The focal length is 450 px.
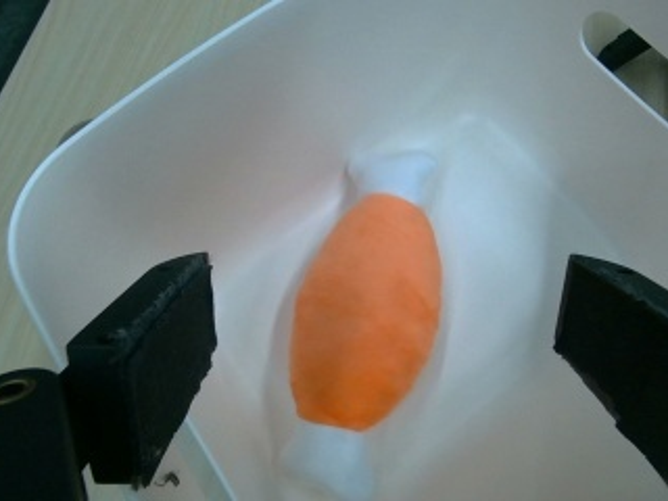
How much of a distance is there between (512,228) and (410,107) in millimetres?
100

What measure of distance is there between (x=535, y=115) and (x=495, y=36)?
0.053m

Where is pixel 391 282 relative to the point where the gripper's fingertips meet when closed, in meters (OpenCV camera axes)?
(0.016, 0.008, 0.111)

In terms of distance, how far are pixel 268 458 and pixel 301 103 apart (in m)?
0.192

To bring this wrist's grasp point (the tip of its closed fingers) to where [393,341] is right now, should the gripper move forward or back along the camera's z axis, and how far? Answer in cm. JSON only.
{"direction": "forward", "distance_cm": 10.2}

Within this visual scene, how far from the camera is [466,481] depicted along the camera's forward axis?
24.6 centimetres

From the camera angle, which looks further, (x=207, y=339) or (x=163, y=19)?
(x=163, y=19)

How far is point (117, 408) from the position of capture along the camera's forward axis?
0.067 m

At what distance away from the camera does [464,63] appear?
27.7cm

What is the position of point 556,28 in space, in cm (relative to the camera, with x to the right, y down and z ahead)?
(11.5, -11.5, 23.0)

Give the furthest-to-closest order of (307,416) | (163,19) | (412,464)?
1. (163,19)
2. (412,464)
3. (307,416)

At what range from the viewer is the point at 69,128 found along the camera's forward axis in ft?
1.061

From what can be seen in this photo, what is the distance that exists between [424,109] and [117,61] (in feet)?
0.746

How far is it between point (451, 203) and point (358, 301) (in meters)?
0.110

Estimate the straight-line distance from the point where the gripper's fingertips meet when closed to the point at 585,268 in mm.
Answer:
45

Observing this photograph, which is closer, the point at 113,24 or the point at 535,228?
the point at 535,228

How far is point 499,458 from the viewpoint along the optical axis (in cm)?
24.8

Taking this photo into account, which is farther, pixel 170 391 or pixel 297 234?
pixel 297 234

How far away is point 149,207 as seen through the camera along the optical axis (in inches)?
7.61

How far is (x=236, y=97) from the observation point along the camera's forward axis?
0.184 metres

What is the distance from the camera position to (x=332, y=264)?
0.238 m

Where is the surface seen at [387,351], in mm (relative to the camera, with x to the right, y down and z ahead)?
(25, 48, 213)

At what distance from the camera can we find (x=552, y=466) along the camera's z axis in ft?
0.807

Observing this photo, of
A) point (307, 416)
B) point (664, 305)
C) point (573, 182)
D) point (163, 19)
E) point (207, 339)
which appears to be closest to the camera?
point (664, 305)

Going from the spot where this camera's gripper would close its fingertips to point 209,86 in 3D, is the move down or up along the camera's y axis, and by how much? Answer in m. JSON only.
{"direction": "up", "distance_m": 0.069}

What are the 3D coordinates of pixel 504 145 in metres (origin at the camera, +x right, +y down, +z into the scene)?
(0.112, -0.069, 0.295)

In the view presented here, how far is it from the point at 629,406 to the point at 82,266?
167 mm
